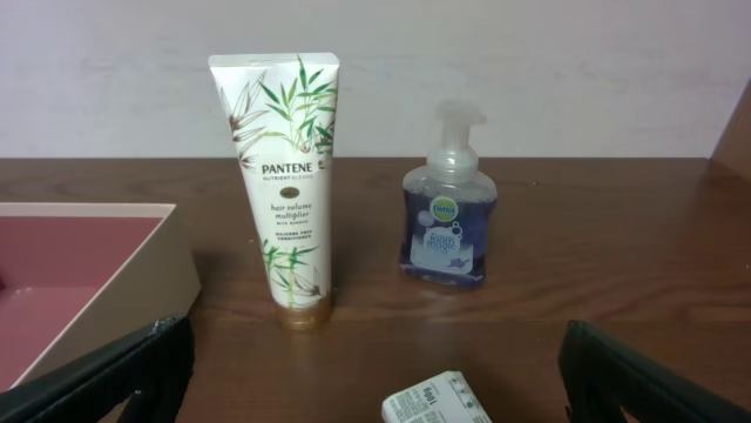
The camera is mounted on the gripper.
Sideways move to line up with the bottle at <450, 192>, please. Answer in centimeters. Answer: 6.2 cm to the right.
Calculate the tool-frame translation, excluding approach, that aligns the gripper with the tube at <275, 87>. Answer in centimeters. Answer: 5.9 cm to the left, 4.3 cm up.
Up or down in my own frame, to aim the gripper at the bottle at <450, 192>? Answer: Down.
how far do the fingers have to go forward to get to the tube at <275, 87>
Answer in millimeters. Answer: 166 mm.
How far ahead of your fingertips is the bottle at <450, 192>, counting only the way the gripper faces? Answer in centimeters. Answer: 21.8 cm.
